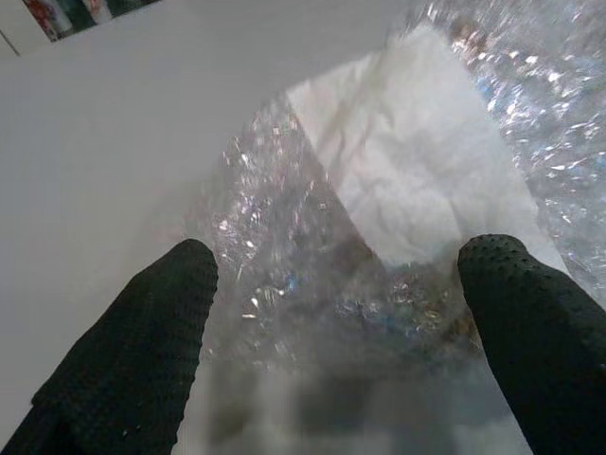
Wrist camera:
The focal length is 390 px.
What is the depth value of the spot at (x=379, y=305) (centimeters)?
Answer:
11.1
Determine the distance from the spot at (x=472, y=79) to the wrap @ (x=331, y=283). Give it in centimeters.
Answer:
7.4
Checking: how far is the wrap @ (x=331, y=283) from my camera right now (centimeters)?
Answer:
11.8
